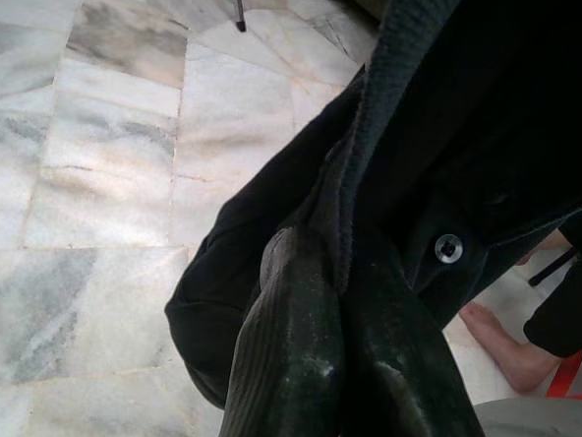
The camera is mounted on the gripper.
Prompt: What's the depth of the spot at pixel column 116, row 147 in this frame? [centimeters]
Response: ~93.9 cm

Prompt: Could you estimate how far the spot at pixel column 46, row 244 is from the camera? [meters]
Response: ~0.779 m

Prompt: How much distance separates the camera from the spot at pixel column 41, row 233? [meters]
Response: ~0.787 m

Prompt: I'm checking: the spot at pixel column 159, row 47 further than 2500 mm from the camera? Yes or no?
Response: no

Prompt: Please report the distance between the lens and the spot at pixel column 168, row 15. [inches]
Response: ~49.7 in

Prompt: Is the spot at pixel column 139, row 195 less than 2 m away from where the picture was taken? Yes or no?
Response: yes

